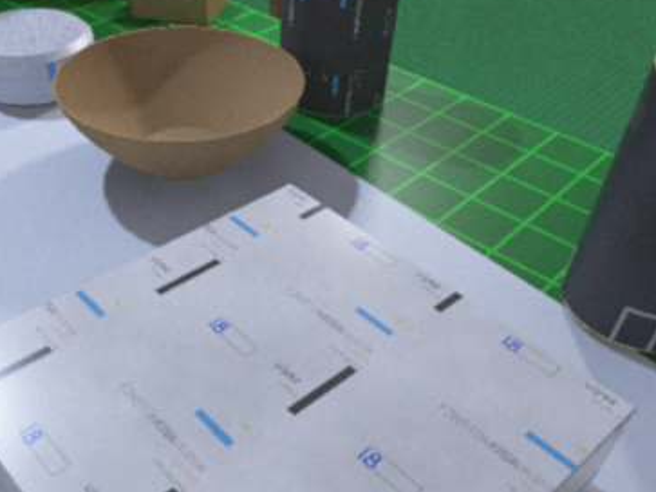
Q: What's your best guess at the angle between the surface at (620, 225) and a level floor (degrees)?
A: approx. 90 deg
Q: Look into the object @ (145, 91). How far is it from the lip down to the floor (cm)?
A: approx. 4.8 cm
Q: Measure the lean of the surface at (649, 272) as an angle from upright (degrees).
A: approx. 0 deg
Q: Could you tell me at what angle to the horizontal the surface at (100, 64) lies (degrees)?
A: approx. 61 deg
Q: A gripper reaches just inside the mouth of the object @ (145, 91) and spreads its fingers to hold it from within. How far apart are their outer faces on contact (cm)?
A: approx. 13.7 cm
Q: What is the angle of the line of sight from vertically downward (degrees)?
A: approx. 52 deg
